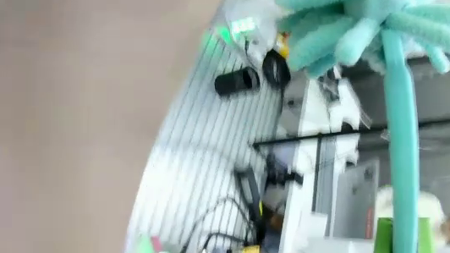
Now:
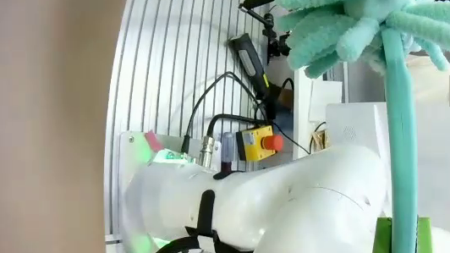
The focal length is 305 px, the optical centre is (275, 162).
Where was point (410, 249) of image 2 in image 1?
on the gripper
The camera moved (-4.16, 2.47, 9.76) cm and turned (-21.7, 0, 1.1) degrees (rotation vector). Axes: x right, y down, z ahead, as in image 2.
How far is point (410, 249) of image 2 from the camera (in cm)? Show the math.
In image 1: it moves with the camera, so can't triangulate
Depth by eye ≈ 10.9 cm
